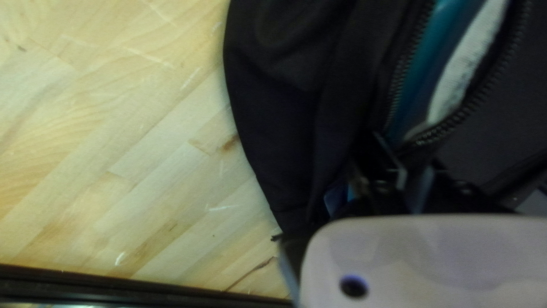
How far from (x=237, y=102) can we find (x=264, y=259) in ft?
0.940

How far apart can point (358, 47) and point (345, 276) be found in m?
0.109

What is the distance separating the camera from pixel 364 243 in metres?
0.073

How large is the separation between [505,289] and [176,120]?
0.652 ft

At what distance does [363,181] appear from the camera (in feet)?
0.405

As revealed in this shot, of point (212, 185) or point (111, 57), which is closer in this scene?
point (111, 57)

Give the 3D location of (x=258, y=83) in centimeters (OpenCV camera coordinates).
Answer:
(-0.7, -4.2, 19.1)

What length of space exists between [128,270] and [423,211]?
29.6 cm

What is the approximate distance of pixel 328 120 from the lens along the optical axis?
0.519 feet

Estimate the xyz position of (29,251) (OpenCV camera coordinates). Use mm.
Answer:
(-192, 82, 239)

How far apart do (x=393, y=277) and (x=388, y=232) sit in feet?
0.042

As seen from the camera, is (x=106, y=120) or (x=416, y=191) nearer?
(x=416, y=191)

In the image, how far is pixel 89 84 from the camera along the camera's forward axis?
0.176 m

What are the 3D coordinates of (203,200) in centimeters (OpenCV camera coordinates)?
(-6.3, 4.9, 28.6)

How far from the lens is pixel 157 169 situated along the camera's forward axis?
0.238 meters

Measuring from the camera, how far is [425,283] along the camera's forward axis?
0.064 metres

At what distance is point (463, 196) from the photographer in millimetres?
110

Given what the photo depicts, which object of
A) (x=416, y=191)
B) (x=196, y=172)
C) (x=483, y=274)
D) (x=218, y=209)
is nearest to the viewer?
(x=483, y=274)

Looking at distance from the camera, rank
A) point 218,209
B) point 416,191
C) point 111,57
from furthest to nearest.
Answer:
point 218,209, point 111,57, point 416,191

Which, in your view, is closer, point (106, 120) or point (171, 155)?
point (106, 120)

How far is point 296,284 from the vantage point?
8.6 centimetres

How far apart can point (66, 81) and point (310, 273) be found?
0.174 m

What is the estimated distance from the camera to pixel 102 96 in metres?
0.183
